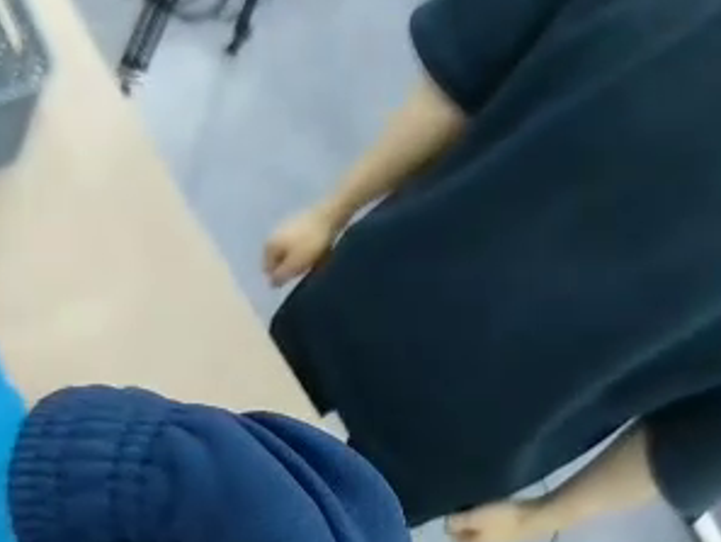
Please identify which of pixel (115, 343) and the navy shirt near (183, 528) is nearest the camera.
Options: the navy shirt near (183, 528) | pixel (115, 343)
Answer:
the navy shirt near (183, 528)
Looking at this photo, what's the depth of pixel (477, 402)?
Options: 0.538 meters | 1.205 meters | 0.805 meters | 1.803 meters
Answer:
0.805 meters
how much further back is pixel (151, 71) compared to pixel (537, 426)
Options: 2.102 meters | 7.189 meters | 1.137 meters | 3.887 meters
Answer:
1.137 meters
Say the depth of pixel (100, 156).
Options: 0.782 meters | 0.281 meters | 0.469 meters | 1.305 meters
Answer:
0.782 meters
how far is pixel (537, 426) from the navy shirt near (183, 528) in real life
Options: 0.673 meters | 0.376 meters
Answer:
0.673 meters
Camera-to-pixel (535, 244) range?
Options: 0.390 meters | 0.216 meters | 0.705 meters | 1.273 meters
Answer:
0.705 meters
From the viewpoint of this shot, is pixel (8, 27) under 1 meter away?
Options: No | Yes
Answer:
Yes
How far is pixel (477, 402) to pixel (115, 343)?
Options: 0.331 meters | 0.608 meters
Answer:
0.331 meters
